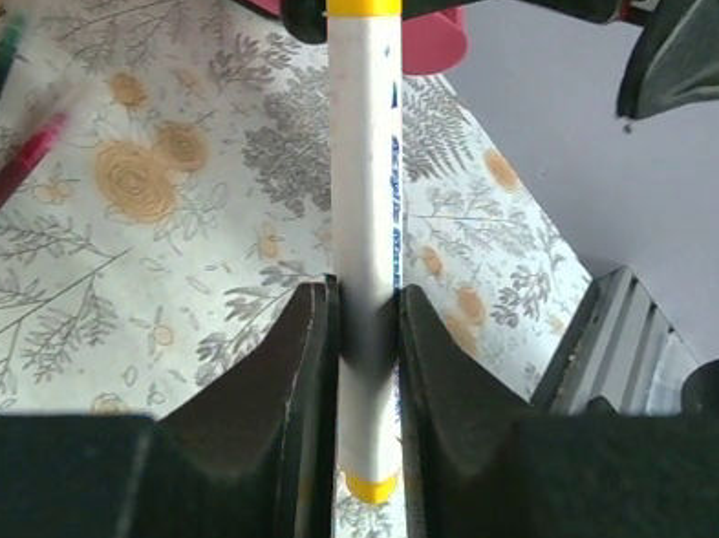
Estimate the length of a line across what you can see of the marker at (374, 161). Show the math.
Real size ≈ 1.2 cm
Edge pixels: (332, 161), (399, 161)
Apparent size = 399 − 332 = 67 px
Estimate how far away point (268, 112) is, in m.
0.47
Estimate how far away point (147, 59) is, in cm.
42.0
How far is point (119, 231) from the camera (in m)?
0.35
